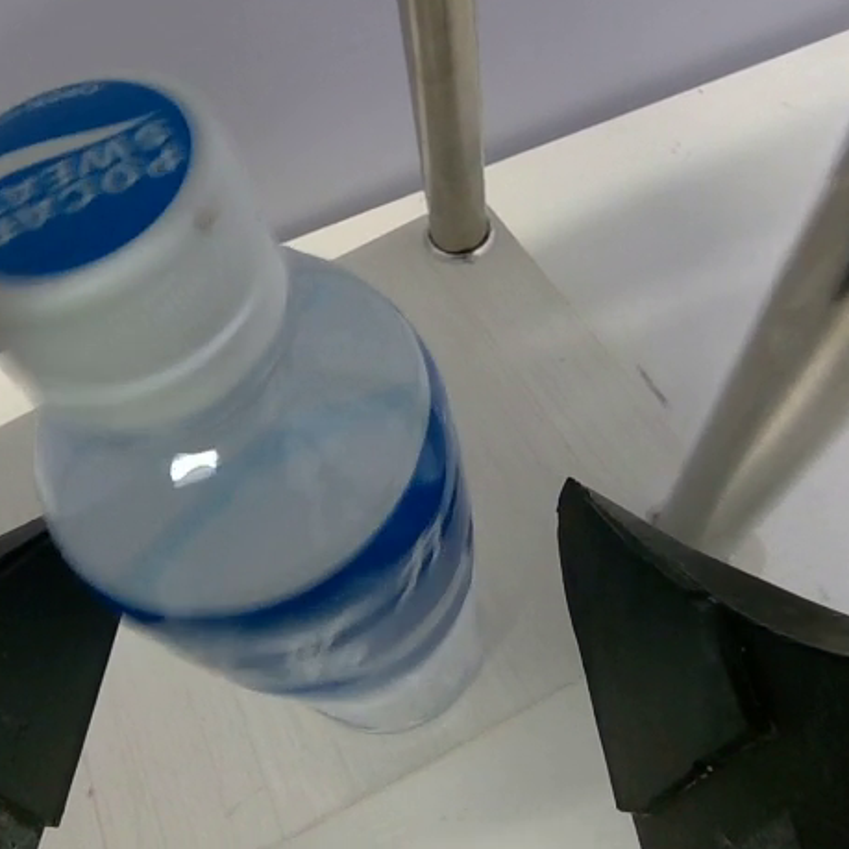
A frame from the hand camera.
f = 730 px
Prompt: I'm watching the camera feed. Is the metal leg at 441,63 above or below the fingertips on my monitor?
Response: above

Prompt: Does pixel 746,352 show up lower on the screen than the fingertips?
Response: no

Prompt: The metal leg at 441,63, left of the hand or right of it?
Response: right

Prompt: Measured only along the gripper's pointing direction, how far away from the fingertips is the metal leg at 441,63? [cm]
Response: 15.2 cm

